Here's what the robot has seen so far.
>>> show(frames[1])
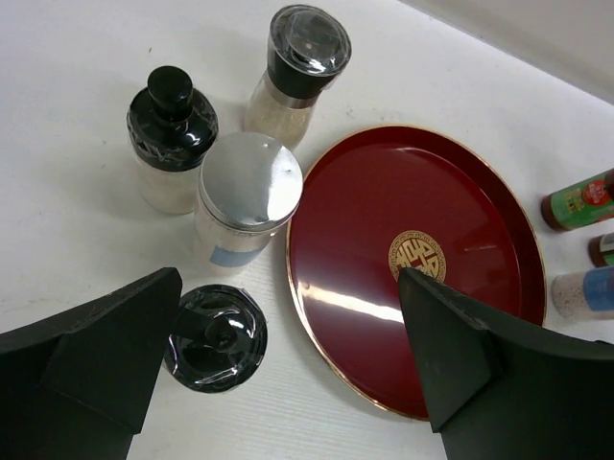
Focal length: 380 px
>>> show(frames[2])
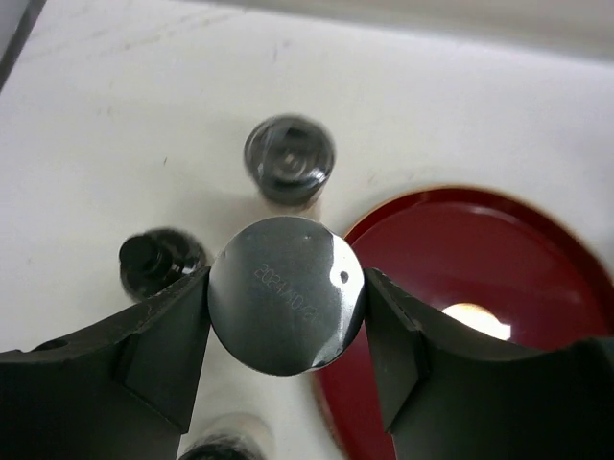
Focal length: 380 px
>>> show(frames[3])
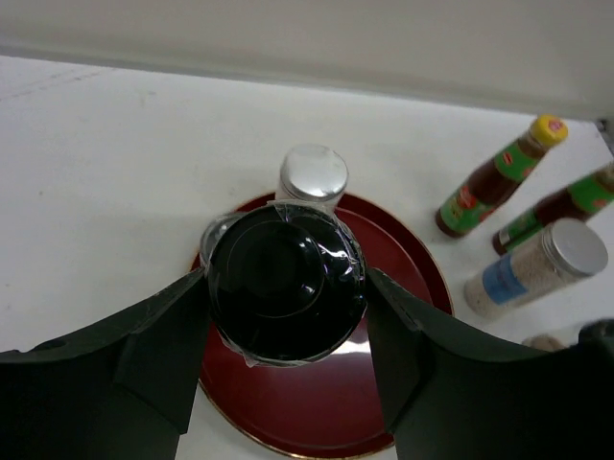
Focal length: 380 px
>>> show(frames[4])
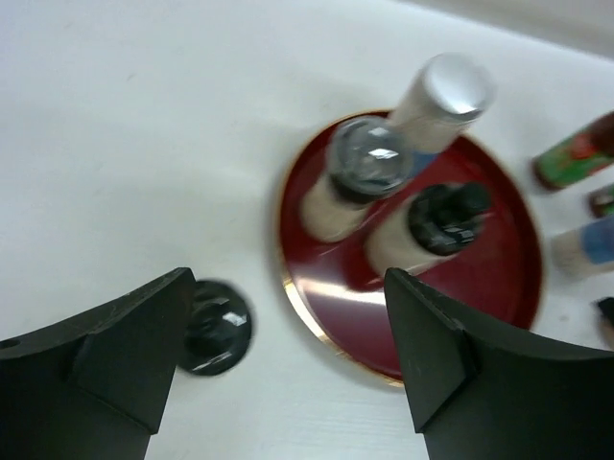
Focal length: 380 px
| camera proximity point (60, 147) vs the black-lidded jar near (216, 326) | The black-lidded jar near (216, 326). |
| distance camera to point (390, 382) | 333 mm. |
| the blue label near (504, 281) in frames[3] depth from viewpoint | 405 mm. |
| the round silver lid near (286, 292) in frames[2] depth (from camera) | 130 mm. |
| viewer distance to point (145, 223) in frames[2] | 375 mm. |
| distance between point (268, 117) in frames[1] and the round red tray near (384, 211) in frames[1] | 159 mm. |
